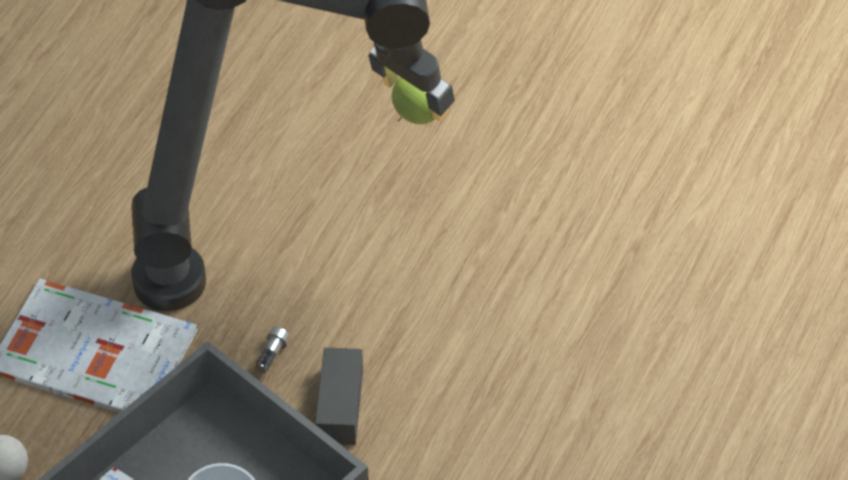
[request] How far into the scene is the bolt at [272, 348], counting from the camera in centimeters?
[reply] approximately 348 cm
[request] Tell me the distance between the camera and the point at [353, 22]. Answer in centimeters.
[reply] approximately 390 cm
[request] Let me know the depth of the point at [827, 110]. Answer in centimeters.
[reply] approximately 377 cm
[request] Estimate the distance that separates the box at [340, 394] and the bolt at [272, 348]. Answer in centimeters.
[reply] approximately 14 cm
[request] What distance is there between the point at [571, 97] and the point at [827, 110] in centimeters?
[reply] approximately 38 cm
